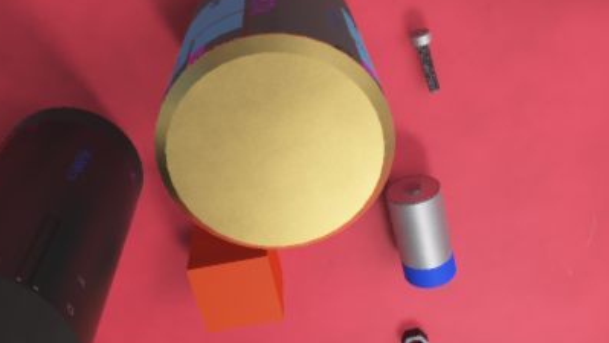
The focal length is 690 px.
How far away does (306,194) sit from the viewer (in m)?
0.216

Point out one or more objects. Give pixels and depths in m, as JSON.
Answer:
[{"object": "bolt", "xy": [426, 57], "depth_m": 0.306}, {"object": "cube", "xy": [234, 282], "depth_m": 0.321}, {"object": "battery", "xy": [422, 230], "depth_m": 0.326}, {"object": "bottle", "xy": [2, 282], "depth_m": 0.206}, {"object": "can", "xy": [273, 112], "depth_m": 0.202}]

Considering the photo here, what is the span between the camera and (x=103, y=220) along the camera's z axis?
0.874 ft

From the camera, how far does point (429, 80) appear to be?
31.1 cm

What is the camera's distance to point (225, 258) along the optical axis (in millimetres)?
319

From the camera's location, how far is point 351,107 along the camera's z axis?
0.203 m

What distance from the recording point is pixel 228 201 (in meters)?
0.216

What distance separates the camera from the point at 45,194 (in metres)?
0.251

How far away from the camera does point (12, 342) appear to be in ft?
0.632
